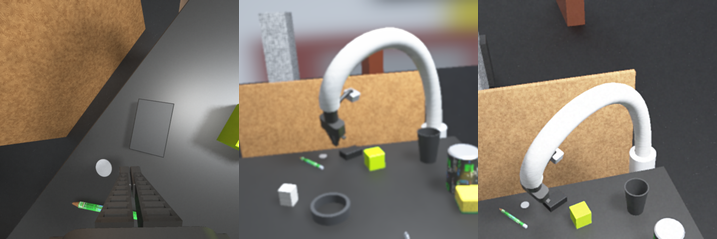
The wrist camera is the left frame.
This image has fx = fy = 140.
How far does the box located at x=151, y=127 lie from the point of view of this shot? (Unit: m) roughly 0.163 metres
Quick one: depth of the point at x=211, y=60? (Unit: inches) roughly 6.6 inches
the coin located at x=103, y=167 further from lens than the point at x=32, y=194 no
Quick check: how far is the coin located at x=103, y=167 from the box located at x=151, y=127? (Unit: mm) roughly 93 millimetres
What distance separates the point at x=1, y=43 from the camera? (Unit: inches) roughly 14.2 inches
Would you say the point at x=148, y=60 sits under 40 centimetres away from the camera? yes
